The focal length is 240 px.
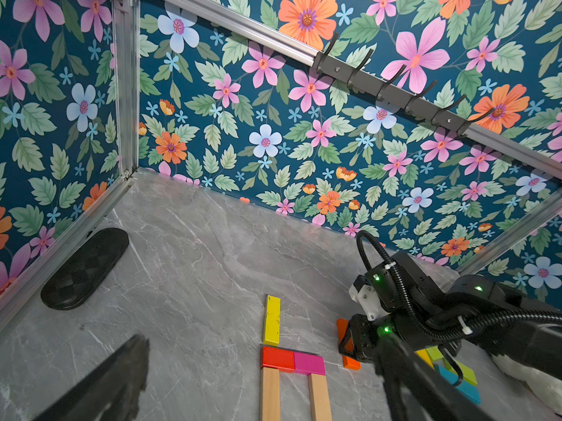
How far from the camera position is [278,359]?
1.341ft

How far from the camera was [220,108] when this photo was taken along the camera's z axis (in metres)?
0.585

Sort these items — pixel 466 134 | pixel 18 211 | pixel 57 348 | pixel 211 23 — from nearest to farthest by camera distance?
pixel 57 348 < pixel 18 211 < pixel 211 23 < pixel 466 134

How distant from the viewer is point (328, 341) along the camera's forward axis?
0.487m

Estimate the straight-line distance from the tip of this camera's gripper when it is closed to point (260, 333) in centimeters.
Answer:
39.0

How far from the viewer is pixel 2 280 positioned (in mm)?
357

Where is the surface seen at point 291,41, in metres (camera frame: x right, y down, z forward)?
(0.020, -0.327, 0.489)

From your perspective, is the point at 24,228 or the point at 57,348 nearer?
the point at 57,348

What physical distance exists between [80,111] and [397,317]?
66.1cm

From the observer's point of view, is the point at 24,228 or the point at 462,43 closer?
the point at 24,228

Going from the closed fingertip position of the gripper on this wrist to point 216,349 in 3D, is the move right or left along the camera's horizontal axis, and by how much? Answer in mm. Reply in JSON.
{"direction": "left", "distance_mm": 105}

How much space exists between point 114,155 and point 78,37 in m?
0.270

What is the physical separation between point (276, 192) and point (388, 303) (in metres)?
0.440

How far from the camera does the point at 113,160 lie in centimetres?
60.5

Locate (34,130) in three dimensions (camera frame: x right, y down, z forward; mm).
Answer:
(-392, -119, 352)

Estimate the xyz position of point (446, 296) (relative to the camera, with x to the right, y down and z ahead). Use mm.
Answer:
(206, 100, 304)

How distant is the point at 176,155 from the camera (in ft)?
2.143

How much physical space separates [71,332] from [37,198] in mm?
231

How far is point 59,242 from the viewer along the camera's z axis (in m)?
0.460

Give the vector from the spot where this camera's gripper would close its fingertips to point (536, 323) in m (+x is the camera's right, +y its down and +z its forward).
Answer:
(0.271, 0.060, 0.165)

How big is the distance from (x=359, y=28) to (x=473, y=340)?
1.757ft

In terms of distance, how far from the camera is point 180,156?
65.7 cm

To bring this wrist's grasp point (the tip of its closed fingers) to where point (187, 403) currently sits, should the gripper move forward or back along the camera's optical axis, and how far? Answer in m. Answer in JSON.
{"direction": "forward", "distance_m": 0.235}

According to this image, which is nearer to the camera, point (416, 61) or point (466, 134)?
point (416, 61)

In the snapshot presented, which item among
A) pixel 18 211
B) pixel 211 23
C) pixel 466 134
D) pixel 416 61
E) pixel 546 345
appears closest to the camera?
pixel 546 345

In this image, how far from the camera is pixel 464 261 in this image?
0.881 m

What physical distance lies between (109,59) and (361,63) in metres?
0.529
